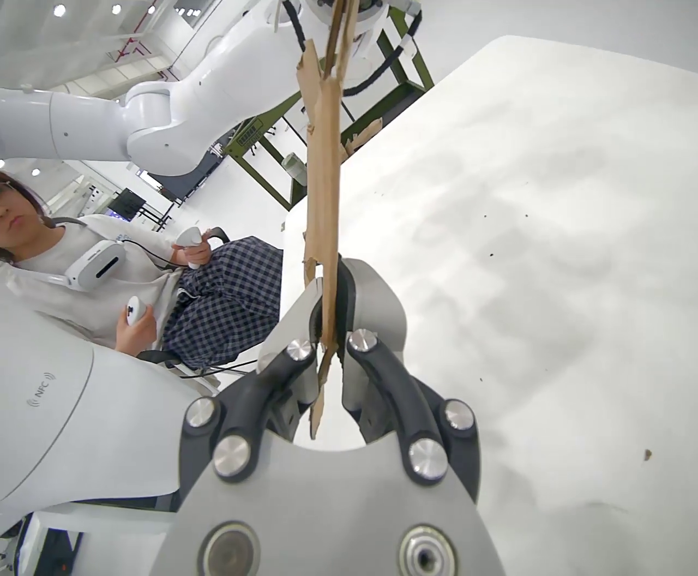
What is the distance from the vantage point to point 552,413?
168 millimetres

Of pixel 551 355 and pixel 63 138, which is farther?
pixel 63 138

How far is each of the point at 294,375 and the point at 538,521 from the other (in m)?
0.20

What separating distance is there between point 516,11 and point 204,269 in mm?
2536

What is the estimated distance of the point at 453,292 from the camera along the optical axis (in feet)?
0.87

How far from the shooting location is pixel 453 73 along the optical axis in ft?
1.56

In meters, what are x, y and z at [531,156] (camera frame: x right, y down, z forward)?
(0.219, -0.134, 0.279)

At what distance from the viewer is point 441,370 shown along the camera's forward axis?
23.4 centimetres

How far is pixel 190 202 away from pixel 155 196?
542 millimetres

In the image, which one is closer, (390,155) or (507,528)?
(507,528)

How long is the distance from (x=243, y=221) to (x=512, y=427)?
117.03 inches

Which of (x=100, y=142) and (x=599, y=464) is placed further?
(x=100, y=142)

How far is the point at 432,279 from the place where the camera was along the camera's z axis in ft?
0.95

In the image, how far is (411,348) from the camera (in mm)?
264

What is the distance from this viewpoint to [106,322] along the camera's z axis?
0.65 metres

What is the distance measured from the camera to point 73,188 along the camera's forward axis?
12.688 feet

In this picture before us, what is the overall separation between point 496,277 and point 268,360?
0.24 m

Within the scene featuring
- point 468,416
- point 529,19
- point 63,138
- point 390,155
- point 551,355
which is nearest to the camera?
point 468,416

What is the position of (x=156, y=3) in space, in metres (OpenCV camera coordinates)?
(-3.326, -4.957, 4.181)

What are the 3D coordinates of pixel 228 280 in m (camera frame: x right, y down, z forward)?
(-0.323, 0.014, 0.745)

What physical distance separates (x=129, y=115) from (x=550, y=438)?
573 mm

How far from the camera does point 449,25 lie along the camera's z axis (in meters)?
2.07

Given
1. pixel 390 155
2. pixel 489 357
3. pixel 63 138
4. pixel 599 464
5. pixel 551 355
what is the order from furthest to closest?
pixel 390 155, pixel 63 138, pixel 489 357, pixel 551 355, pixel 599 464
